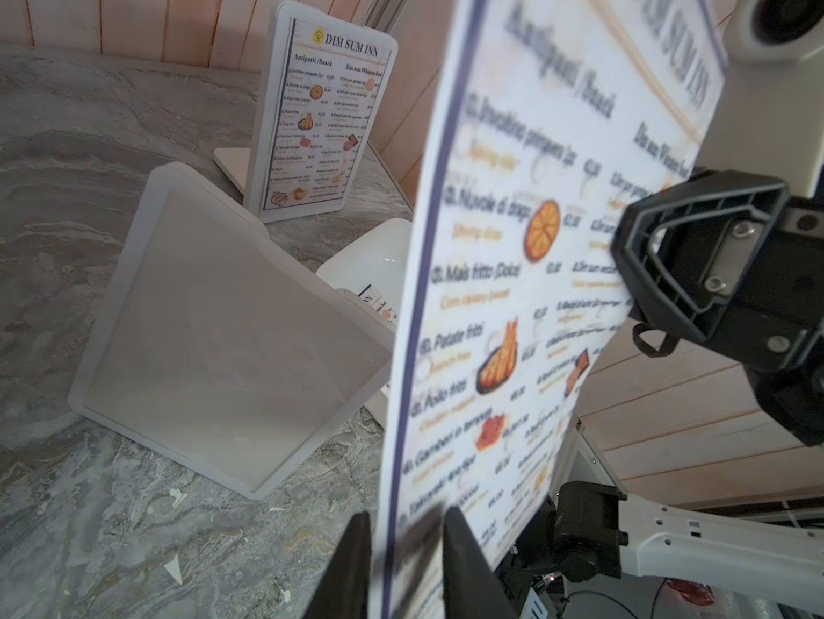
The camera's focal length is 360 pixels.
Q: If the wrist turned the camera toward the Dim Sum Inn menu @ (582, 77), would it be turning left or right?
(A) left
(B) right
A: (B)
Q: A vertical line starts at the photo's centre and slides sideways. To reach a side edge without ever crossing the Dim Sum Inn menu, which way should it slide, left or right?
(A) right
(B) left
A: (B)
